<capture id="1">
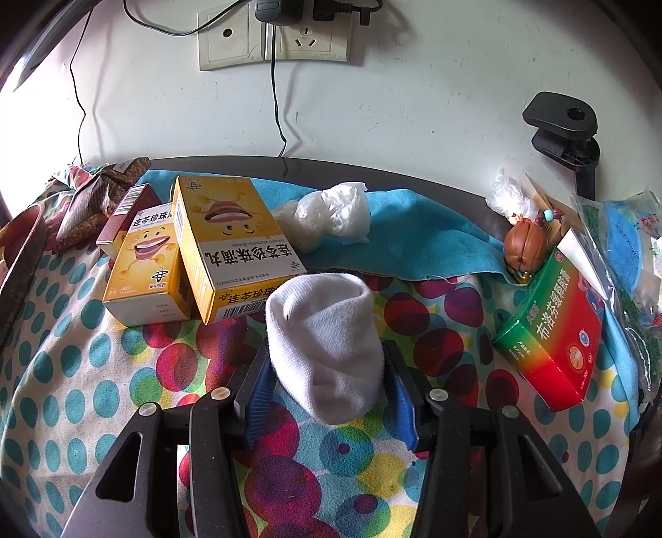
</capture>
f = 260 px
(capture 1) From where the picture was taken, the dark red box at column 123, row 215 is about 14.0 centimeters away.
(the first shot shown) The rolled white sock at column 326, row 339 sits 8.3 centimeters from the camera.
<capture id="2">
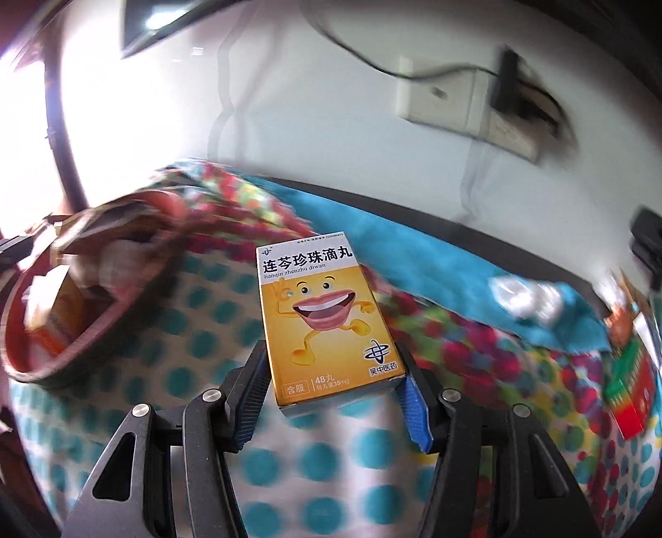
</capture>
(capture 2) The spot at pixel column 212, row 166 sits 36.1 centimeters from the camera.
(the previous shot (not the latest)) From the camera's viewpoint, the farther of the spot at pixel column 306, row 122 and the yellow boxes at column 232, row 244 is the spot at pixel column 306, row 122.
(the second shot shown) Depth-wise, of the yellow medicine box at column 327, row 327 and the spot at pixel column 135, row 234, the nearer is the yellow medicine box at column 327, row 327.
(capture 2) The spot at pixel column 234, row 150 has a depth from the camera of 38.5 centimeters.
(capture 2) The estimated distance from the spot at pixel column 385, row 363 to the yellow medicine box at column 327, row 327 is 2.7 centimeters.
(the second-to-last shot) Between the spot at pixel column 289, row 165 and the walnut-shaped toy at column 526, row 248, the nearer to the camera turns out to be the walnut-shaped toy at column 526, row 248.
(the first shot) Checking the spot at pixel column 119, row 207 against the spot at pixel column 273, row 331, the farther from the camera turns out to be the spot at pixel column 119, row 207.
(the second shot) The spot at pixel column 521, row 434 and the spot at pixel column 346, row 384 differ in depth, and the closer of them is the spot at pixel column 521, row 434.
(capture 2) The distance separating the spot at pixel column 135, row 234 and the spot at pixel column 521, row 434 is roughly 29.8 centimeters.
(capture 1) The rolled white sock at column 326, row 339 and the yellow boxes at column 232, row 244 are 6.3 centimeters apart.
